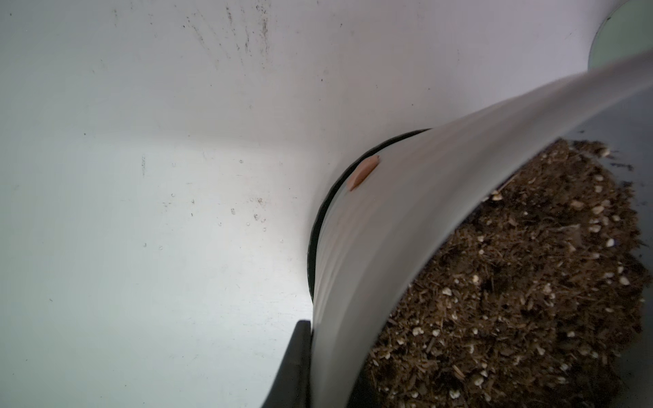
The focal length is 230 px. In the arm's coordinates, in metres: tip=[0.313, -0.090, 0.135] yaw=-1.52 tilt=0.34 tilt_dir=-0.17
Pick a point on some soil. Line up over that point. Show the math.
Soil: pixel (513, 323)
Where the gripper would land: (312, 238)
Gap right in the picture: about 0.105 m
Gap up in the picture: about -0.016 m
Picture right, in the arm's axes = (cos(yaw), sin(yaw)) = (cos(-1.52), sin(-1.52)) = (0.051, -0.999)
Picture up, in the arm's axes = (-sin(yaw), cos(yaw)) = (0.999, 0.051)
Move = gap right * picture right + gap up * picture up = 0.105 * (0.051, -0.999) + (-0.016) * (0.999, 0.051) = (-0.011, -0.106) m
New position = tip + move = (0.313, -0.090) + (-0.011, -0.106) = (0.302, -0.196) m
Distance to move = sqrt((-0.011)^2 + (-0.106)^2) = 0.107 m
Lined up to begin with (within 0.02 m)? 0.107 >= 0.02, so no
